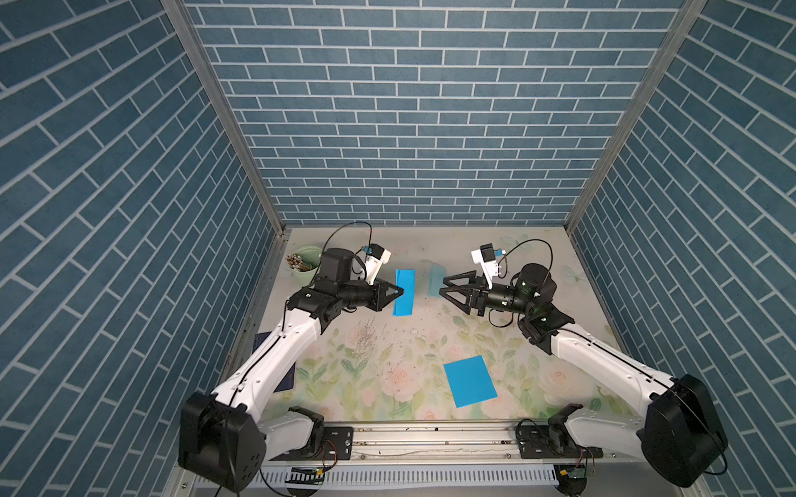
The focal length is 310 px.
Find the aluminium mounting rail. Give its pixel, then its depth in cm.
(487, 442), 77.1 cm
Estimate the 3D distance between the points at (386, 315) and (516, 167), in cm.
67.3
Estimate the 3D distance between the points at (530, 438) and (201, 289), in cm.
92.4
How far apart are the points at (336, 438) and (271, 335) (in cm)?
41.2
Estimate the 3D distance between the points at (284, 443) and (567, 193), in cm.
115.4
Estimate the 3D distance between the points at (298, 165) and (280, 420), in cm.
79.6
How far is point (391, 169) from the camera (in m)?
1.059
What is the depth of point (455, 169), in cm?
106.5
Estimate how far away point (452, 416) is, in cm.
79.5
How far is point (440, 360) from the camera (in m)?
0.892
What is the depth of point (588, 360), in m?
0.522
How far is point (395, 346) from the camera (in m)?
0.916
